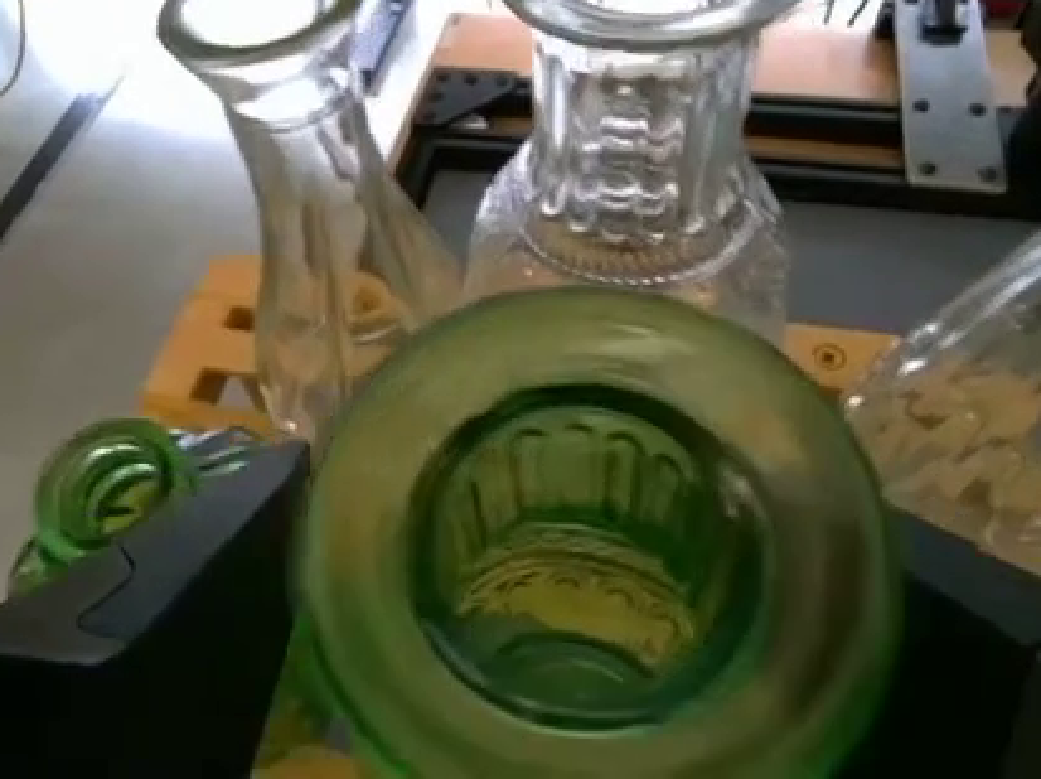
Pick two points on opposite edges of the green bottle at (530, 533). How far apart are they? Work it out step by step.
True size ~ 5.1 cm
Endpoints: (303, 533), (885, 533)
Size in pixels = 885 - 303 = 582 px
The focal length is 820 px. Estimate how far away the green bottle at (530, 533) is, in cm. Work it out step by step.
Distance from the camera = focal length * true size / size in pixels = 820 * 5.1 / 582 = 7.2 cm
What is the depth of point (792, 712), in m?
0.07
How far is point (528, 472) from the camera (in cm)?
7.8
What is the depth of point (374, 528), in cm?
7.3
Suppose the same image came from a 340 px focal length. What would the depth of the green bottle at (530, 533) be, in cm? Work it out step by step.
Distance from the camera = focal length * true size / size in pixels = 340 * 5.1 / 582 = 3.0 cm
